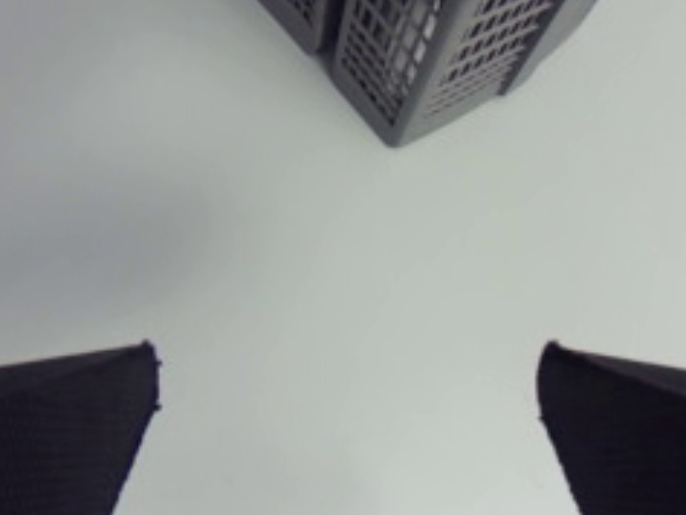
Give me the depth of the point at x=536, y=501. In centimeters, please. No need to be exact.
Around 26 cm.
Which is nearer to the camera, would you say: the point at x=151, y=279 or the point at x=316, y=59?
Should be the point at x=151, y=279.
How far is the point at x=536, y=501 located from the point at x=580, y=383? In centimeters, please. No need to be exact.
19 cm or so.
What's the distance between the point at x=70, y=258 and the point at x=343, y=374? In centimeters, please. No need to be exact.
Around 12 cm, point to point.
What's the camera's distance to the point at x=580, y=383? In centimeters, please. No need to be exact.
Its depth is about 9 cm.
